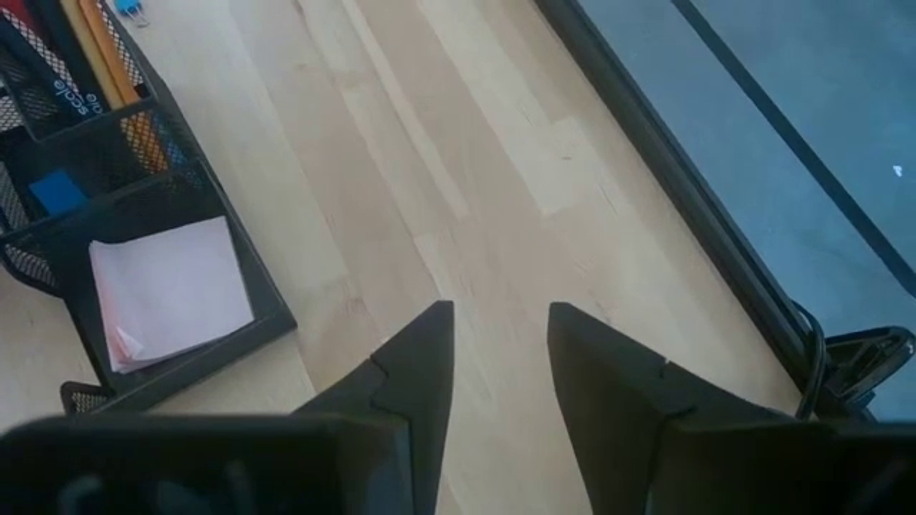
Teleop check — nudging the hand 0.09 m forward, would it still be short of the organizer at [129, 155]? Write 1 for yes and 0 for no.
1

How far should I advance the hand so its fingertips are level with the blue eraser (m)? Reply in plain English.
About 0.165 m along the axis.

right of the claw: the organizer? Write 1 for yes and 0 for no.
0

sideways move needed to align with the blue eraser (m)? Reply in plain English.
Just about 0.243 m to the left.

